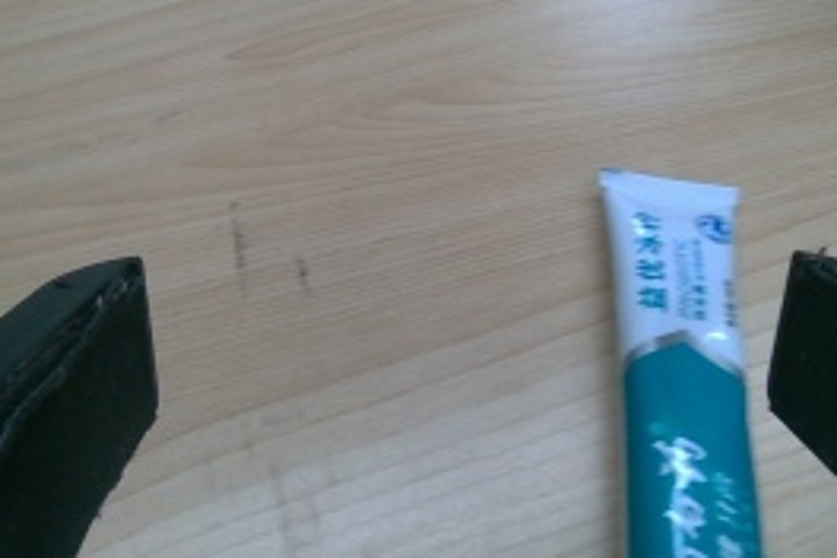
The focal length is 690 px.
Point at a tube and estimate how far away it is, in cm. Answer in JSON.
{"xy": [676, 404], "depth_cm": 18.1}
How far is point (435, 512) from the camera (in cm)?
19.2
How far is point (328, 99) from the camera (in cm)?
28.2
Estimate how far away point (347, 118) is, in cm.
27.6
